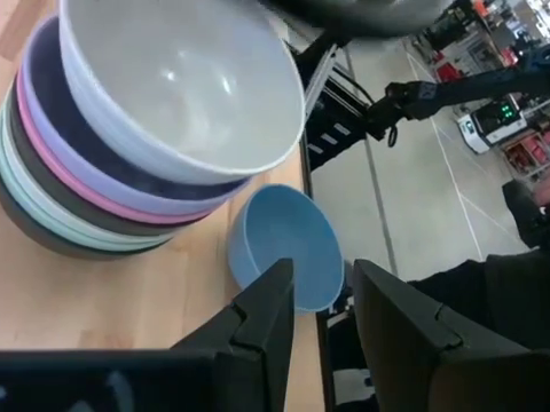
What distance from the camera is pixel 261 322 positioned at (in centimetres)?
6.7

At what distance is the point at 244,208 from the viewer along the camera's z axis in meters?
0.382

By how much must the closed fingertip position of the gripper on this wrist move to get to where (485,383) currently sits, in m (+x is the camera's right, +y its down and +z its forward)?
(0.011, 0.002, -0.065)

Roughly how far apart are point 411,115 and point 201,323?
661 mm

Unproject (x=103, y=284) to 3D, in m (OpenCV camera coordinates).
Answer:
(-0.148, 0.068, 0.325)

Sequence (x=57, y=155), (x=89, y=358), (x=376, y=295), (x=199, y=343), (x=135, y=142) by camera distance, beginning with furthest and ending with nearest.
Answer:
1. (x=57, y=155)
2. (x=135, y=142)
3. (x=376, y=295)
4. (x=199, y=343)
5. (x=89, y=358)

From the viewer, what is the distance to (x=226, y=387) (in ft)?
0.122

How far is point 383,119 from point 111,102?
2.515 ft

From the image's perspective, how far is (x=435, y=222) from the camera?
3.167 m

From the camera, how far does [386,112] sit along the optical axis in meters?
0.829

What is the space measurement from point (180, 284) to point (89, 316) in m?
0.089

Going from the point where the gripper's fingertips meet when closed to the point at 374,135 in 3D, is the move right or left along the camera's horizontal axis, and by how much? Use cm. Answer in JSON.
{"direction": "right", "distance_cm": 22.1}

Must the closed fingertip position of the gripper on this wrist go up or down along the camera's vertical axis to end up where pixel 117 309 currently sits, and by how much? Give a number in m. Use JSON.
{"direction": "down", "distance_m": 0.069}

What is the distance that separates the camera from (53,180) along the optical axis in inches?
8.21

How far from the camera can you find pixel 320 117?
806 mm

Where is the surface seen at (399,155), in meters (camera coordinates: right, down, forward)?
(1.110, -0.454, 3.269)

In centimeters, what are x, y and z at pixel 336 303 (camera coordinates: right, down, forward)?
(7.9, 12.6, 47.2)

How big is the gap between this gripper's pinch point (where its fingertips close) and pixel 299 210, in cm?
35.5

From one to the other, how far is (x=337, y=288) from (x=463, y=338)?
368 millimetres

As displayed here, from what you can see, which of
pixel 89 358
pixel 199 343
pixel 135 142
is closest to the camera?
pixel 89 358

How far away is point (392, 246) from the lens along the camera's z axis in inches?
97.57

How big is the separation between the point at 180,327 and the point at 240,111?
0.705 ft

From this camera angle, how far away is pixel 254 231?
0.450m

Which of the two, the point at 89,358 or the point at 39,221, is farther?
the point at 39,221

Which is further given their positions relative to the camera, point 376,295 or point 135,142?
point 135,142

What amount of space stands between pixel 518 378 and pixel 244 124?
23.2cm

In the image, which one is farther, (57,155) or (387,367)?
(57,155)
